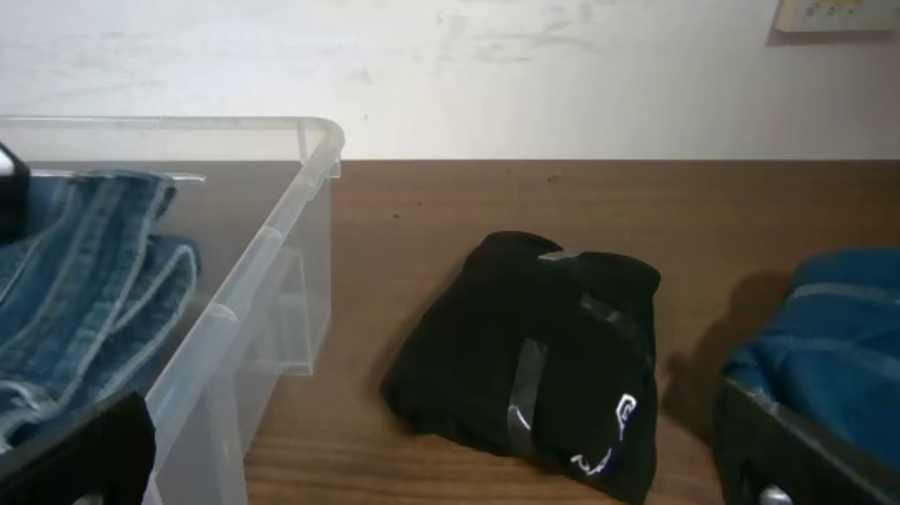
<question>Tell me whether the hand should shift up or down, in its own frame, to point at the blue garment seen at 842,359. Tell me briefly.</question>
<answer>Shift down.</answer>
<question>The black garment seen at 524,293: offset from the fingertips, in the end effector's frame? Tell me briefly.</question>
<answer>Move 2.7 inches right, 3.9 inches down and 7.9 inches forward.</answer>
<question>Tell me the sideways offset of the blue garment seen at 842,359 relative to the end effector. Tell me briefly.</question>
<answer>It's 8.5 inches right.</answer>
